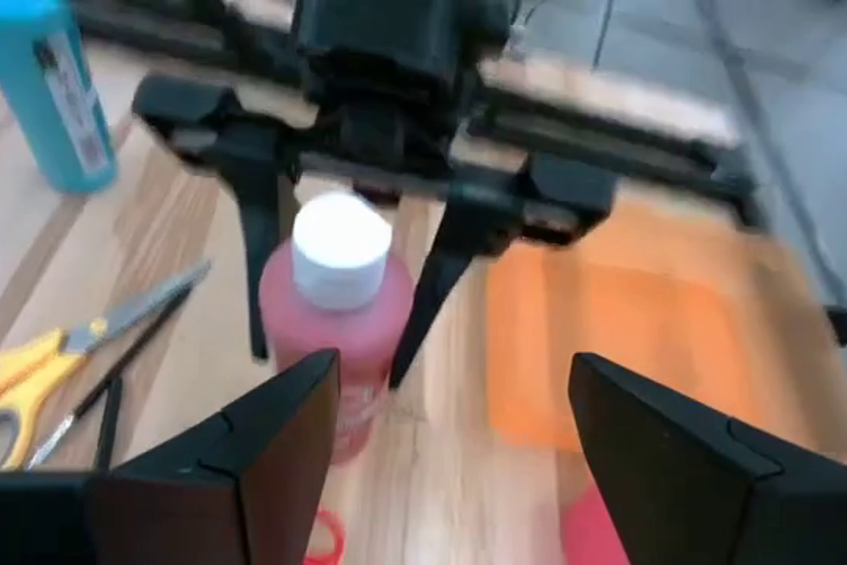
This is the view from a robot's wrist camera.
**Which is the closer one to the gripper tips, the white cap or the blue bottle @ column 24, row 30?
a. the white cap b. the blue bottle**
a

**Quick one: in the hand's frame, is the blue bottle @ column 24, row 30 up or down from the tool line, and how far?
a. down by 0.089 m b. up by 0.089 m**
b

